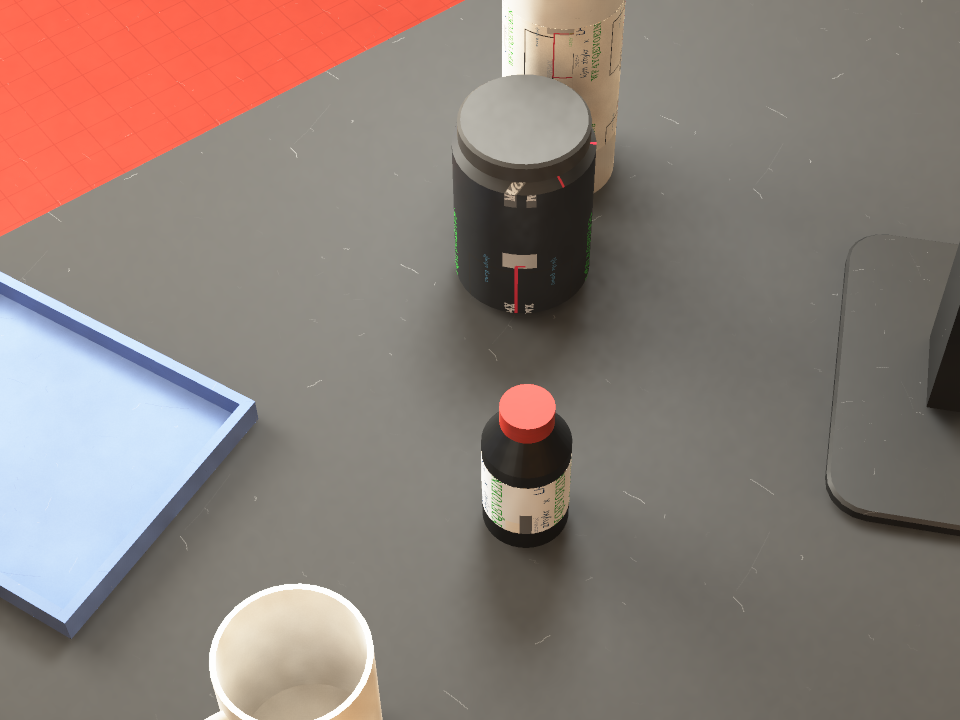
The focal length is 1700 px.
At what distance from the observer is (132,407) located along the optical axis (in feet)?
3.384

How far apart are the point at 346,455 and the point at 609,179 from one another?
0.280m

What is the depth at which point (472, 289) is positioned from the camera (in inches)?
42.27

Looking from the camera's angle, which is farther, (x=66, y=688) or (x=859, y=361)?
(x=859, y=361)

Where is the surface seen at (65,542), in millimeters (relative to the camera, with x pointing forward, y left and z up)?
(973, 237, -104)

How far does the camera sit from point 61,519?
38.67 inches

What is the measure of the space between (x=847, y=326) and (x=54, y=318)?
1.625 feet

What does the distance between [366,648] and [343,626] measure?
24 millimetres

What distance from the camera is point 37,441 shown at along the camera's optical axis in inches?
40.02

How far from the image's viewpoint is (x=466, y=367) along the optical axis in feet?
3.449

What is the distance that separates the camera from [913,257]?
3.575 ft

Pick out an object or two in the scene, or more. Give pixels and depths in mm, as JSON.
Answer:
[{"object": "jar", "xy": [523, 192], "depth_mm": 986}]

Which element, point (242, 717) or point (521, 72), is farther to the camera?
point (521, 72)

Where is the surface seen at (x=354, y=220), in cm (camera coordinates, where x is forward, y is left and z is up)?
(112.8, 8.3, 9.2)

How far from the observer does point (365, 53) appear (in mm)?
1229

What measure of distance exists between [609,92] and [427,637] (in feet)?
1.211

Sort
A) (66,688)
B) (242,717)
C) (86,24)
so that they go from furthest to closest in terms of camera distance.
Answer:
(86,24) → (66,688) → (242,717)

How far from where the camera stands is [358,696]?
801mm
